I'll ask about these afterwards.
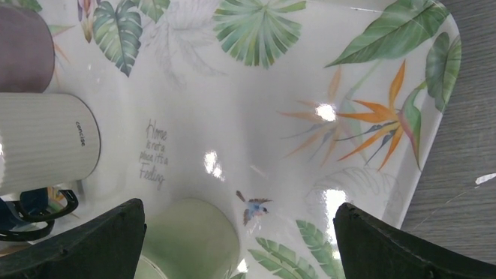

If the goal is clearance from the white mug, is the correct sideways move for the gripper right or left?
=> right
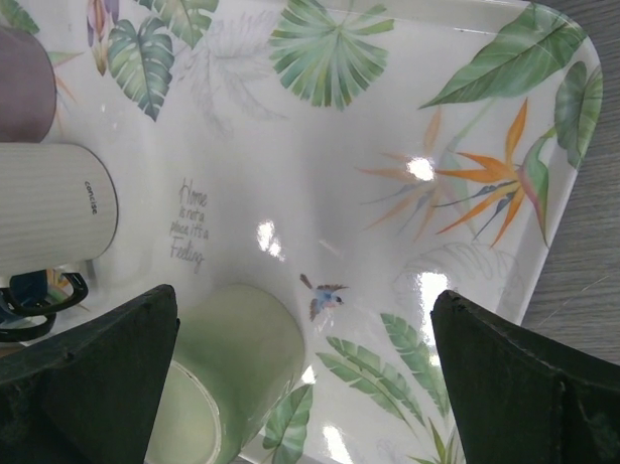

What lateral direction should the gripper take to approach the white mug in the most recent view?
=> left
